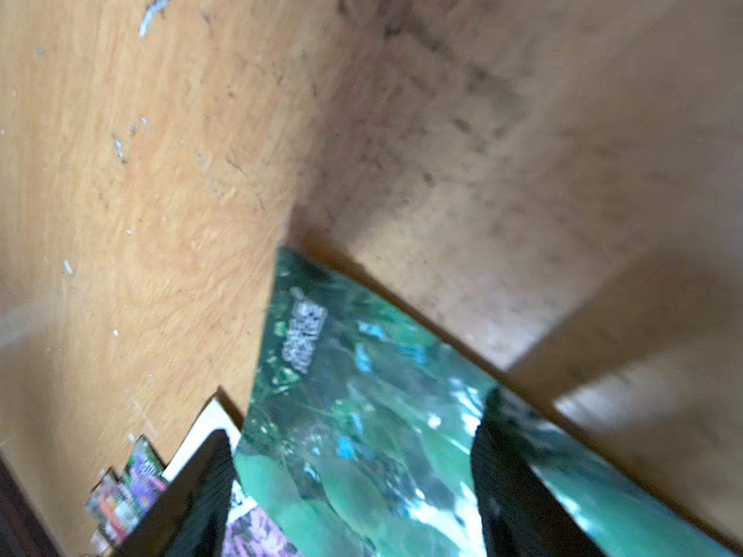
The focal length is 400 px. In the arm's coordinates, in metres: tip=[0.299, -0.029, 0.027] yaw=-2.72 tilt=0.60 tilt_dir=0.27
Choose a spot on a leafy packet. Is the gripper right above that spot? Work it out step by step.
Leafy packet: at (321, 350)
Spot straight below the gripper: (379, 401)
Gap right in the image ~ -0.019 m
Gap up in the image ~ 0.007 m
Image right, in the arm's axes = (cos(yaw), sin(yaw)) = (cos(-2.72), sin(-2.72)) = (-0.912, -0.409)
Image up, in the arm's axes = (-sin(yaw), cos(yaw)) = (0.409, -0.912)
Move = gap right * image right + gap up * image up = -0.019 * (-0.912, -0.409) + 0.007 * (0.409, -0.912) = (0.020, 0.001) m
New position = tip + move = (0.299, -0.029) + (0.020, 0.001) = (0.319, -0.028) m
Length of the move = sqrt(0.020**2 + 0.001**2) = 0.02002 m
Lined up (within 0.02 m)? 0.02002 >= 0.02, so no
